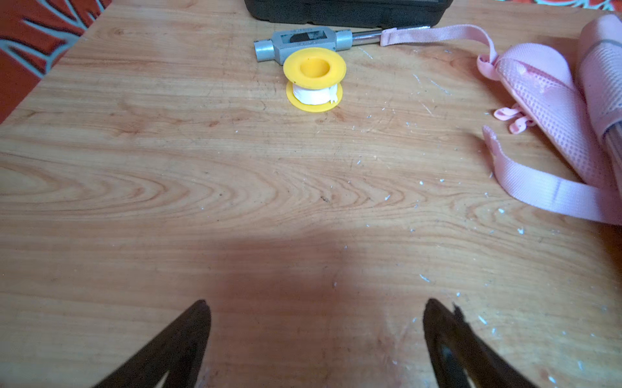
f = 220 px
The yellow spool at (314, 79): offset from the fingertips, in the hand frame? Answer: 0.1 cm right, then 8.0 cm up, then 15.4 cm forward
